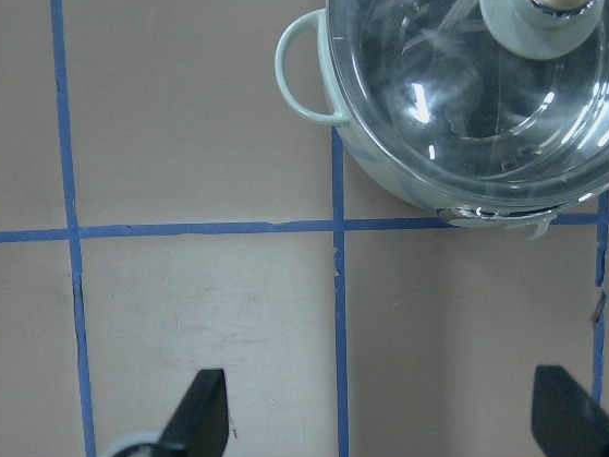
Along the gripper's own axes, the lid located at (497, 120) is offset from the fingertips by 9.7 centimetres to the right, 9.2 centimetres up and 24.0 centimetres forward.
